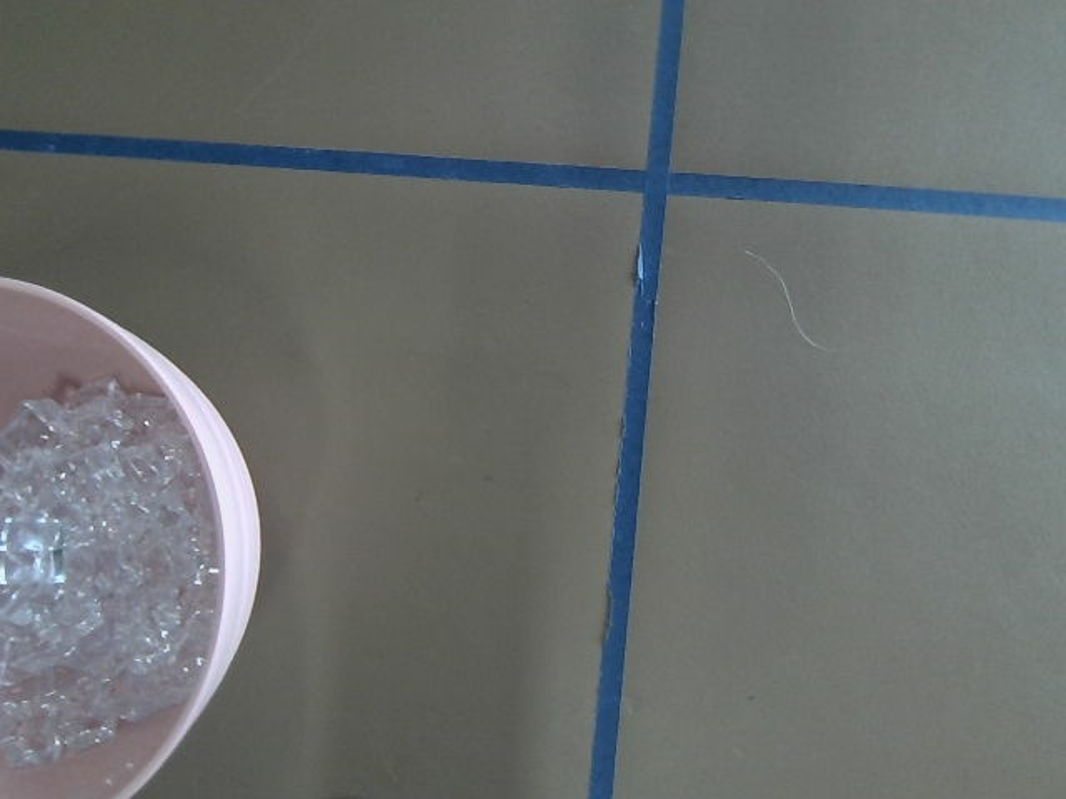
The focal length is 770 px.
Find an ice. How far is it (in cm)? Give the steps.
Pixel: (109, 558)
Edge pixels: (109, 380), (109, 739)
Apparent span = 739 − 380 = 359 px
Actual span ≈ 14.7 cm
Depth = focal length × actual span / apparent span = 770 × 14.7 / 359 = 31.5 cm
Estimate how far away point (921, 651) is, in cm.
32.6
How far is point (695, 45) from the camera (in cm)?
34.4
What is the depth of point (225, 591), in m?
0.258
